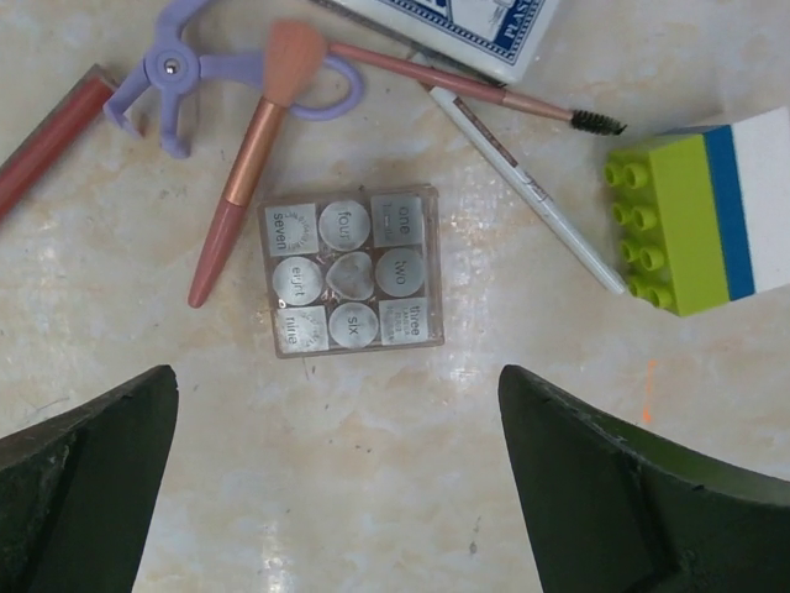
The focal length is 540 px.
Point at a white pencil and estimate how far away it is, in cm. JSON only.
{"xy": [526, 185], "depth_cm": 20.9}
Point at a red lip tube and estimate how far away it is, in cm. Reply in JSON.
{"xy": [14, 185], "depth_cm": 20.5}
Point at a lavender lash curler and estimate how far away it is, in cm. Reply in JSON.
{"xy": [187, 74], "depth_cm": 18.6}
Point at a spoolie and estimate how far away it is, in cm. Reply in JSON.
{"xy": [470, 87], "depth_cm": 19.6}
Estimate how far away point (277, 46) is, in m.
0.181
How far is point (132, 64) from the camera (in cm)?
20.3
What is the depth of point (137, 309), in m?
0.229
